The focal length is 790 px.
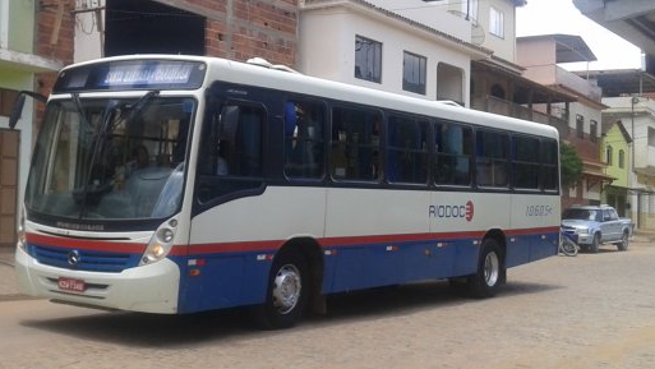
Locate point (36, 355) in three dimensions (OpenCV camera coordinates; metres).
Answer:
(-2.69, 1.58, 7.35)

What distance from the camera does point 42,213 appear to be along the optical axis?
8409 mm

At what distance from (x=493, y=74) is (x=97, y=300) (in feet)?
93.6

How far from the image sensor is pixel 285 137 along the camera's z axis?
9.07 metres

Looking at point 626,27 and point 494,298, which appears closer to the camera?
point 626,27

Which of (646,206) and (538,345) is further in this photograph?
(646,206)

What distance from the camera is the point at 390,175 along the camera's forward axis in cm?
1088

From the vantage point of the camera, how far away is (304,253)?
9.58 meters

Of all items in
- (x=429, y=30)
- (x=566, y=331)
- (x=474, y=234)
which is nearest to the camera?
(x=566, y=331)

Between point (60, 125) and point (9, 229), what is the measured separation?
7.55 meters

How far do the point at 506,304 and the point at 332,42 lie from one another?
12.5m

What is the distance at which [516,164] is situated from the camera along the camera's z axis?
46.7 ft

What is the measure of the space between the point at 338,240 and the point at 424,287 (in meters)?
5.23

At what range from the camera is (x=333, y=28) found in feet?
76.3

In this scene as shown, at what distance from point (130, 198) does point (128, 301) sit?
1030 millimetres

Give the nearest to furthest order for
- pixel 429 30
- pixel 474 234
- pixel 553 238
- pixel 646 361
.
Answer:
pixel 646 361 → pixel 474 234 → pixel 553 238 → pixel 429 30

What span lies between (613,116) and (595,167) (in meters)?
9.76

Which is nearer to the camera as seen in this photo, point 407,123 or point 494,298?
point 407,123

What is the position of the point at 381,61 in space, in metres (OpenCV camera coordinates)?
(1.72, -3.94, 25.24)

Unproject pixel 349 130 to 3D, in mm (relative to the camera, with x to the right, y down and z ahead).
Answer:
(280, -690, 10117)

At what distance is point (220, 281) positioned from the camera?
8.23 metres

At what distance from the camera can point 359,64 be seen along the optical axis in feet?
80.9

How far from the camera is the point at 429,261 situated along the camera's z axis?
1184cm
